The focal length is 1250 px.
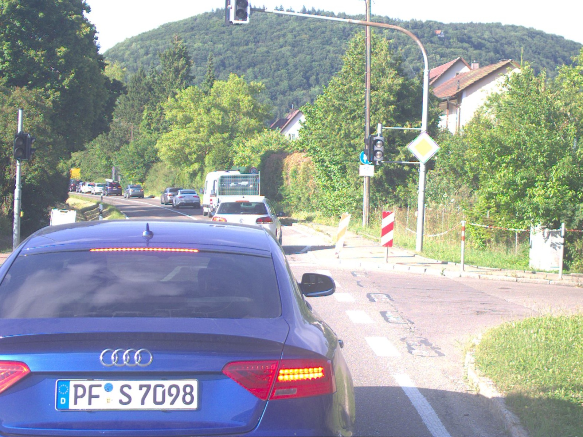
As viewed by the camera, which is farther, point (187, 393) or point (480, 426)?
point (480, 426)

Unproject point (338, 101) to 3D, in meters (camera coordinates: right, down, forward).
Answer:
(2.02, -5.00, 53.76)

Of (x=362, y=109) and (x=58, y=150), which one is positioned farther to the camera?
(x=362, y=109)

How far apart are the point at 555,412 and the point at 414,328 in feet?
20.3

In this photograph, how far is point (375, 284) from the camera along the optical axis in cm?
2164

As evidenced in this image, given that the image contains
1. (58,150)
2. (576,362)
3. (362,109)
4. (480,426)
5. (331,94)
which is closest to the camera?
(480,426)

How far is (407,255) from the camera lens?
30.2m

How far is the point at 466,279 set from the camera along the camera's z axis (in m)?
24.8

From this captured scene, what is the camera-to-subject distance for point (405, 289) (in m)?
20.6

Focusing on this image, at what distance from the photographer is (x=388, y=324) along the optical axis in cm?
1489

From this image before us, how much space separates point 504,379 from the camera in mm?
9590

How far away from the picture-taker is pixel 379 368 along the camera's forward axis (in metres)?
11.2

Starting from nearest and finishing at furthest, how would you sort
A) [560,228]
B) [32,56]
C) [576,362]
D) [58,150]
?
[576,362] < [560,228] < [58,150] < [32,56]

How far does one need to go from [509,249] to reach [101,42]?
4421 centimetres

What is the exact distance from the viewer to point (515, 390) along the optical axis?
9.12 m

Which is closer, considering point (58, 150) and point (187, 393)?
point (187, 393)

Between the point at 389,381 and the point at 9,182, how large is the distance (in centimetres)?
3955

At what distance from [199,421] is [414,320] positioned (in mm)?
10954

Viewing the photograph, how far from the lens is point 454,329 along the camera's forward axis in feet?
48.0

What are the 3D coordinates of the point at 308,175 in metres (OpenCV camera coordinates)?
(1.00, -2.47, 72.08)

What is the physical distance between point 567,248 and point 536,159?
2156mm

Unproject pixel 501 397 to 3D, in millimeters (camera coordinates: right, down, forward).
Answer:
(1515, 1280, 8991)

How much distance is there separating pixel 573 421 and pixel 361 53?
154 ft
